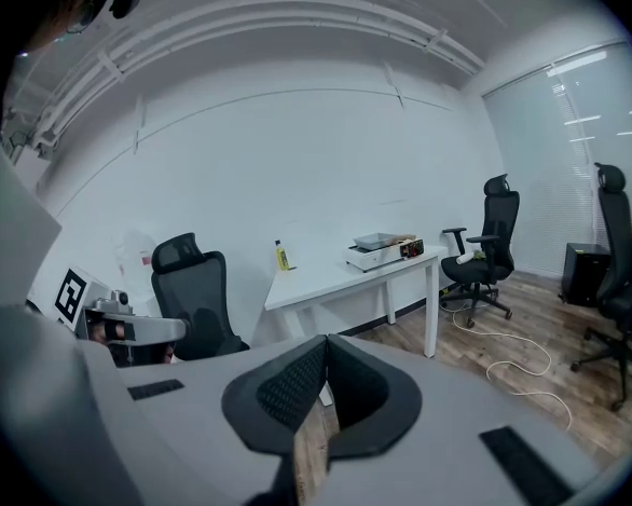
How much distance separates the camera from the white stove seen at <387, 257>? 66.1cm
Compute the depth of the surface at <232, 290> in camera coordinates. 114.7cm
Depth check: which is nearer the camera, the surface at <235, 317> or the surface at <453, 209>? The surface at <235, 317>
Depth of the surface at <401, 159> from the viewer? 123.6cm
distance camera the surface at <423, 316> 128.3cm
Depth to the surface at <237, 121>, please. 100.5cm
